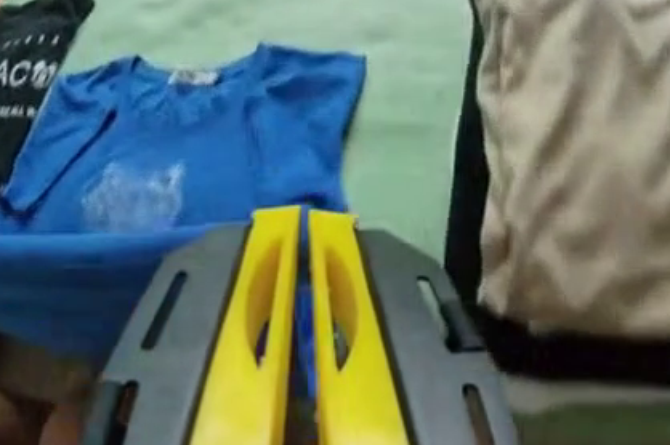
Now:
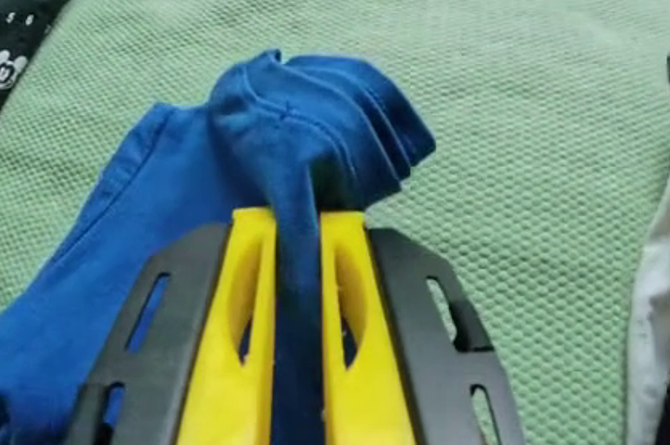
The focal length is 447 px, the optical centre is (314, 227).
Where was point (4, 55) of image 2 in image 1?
[41, 64]
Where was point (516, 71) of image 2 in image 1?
[382, 24]
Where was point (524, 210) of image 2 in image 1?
[379, 102]
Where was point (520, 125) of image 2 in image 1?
[380, 56]
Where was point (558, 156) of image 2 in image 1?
[404, 69]
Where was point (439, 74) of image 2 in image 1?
[329, 35]
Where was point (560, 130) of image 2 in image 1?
[407, 54]
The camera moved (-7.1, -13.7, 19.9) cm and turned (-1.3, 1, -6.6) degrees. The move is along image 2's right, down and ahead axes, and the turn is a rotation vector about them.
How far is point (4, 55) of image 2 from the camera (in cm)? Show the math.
Match in image 1: (41, 64)
Lens distortion: too large to triangulate
Estimated depth ≈ 43.3 cm
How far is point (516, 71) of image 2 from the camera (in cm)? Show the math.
Match in image 1: (382, 24)
Lens distortion: too large to triangulate
Estimated depth ≈ 37.5 cm
